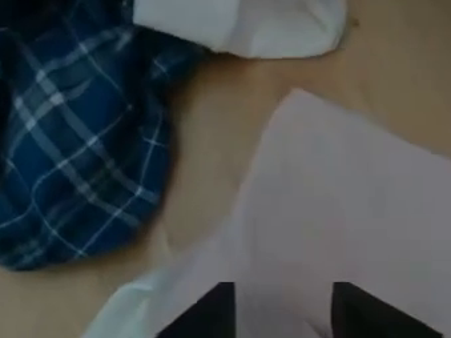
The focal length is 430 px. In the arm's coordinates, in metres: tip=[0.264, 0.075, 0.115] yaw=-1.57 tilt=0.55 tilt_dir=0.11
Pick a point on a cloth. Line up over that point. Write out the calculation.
Cloth: at (268, 21)
Where the gripper would land: (278, 304)
Error right in the image ~ -0.004 m
Error up in the image ~ 0.151 m
Image right, in the arm's axes = (cos(yaw), sin(yaw)) = (cos(-1.57), sin(-1.57)) = (0.001, -1.000)
Image up, in the arm's axes = (-sin(yaw), cos(yaw)) = (1.000, 0.001)
Move = error right * image right + error up * image up = -0.004 * (0.001, -1.000) + 0.151 * (1.000, 0.001) = (0.151, 0.004) m
Target = tip + move = (0.264, 0.075) + (0.151, 0.004) = (0.415, 0.079) m
Length of the move = sqrt(0.151**2 + 0.004**2) = 0.151 m
Lined up before the move (within 0.02 m)? 0.151 >= 0.02, so no
